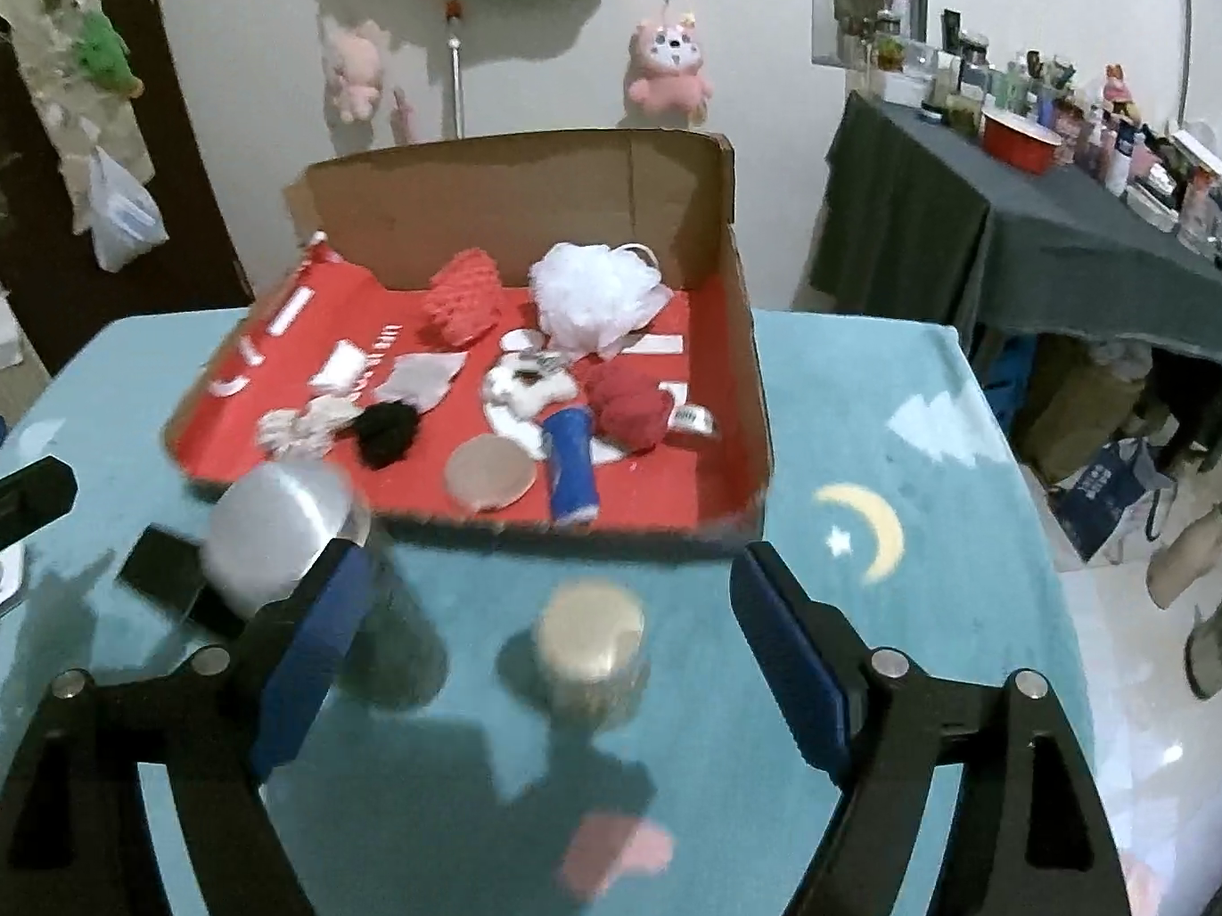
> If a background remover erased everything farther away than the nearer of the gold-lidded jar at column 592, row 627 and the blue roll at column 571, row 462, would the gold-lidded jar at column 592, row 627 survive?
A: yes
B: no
A
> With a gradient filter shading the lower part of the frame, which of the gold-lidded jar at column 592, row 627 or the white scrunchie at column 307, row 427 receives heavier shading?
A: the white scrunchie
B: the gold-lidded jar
B
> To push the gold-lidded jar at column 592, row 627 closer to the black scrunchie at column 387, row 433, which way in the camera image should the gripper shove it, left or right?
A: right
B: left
B
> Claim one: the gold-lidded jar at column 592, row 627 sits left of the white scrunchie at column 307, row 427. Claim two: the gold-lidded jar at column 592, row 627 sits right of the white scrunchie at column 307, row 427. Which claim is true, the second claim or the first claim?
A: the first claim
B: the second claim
B
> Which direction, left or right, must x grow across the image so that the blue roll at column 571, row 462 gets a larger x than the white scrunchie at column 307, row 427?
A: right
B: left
A
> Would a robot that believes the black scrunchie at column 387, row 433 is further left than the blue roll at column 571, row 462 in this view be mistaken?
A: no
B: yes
A
